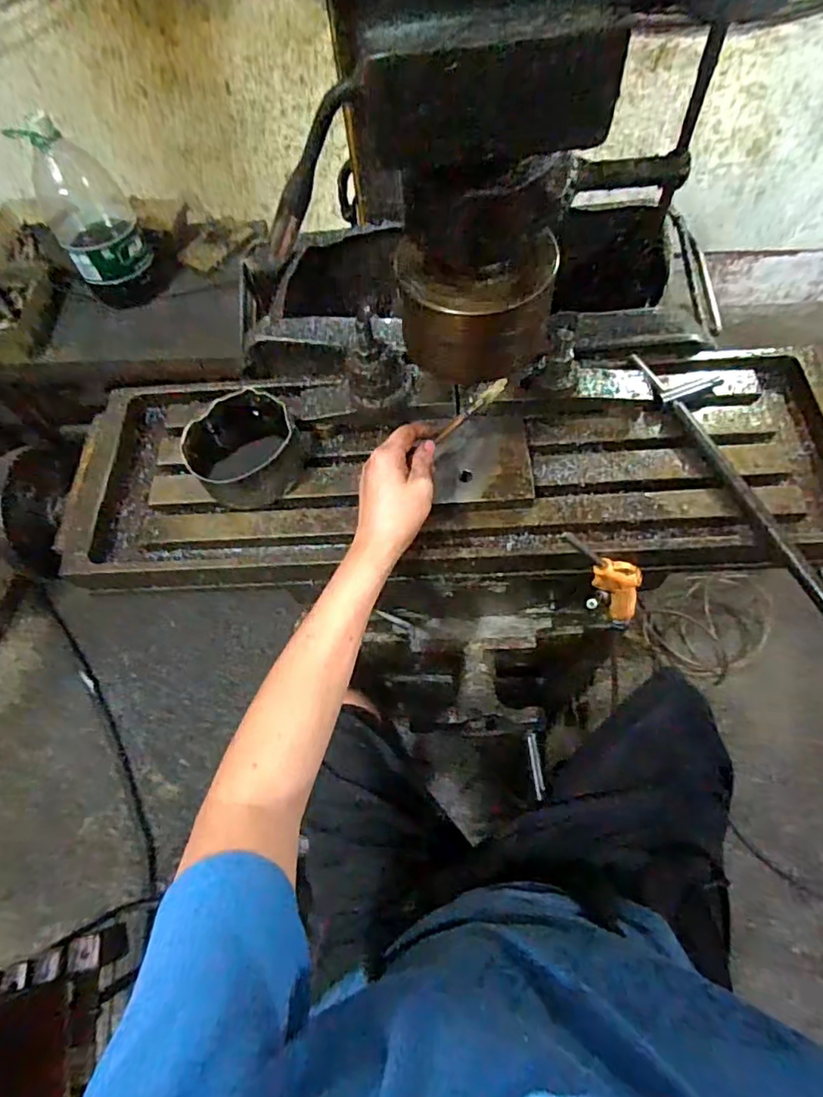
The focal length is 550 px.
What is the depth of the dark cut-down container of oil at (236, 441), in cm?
56.9
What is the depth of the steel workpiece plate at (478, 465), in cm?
55.2
